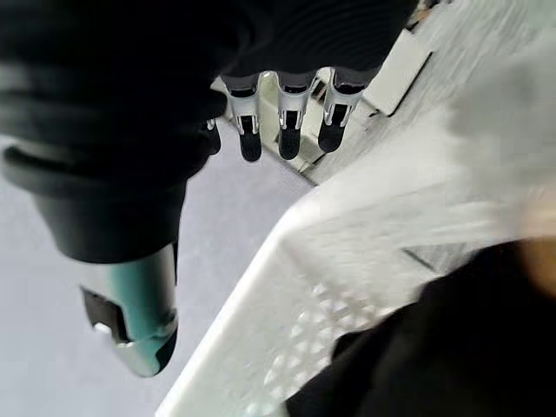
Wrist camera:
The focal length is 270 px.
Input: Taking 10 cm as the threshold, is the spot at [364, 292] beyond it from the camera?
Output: Yes.
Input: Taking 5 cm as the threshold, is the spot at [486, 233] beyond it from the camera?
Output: Yes.
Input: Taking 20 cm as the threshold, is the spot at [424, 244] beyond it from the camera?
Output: No.
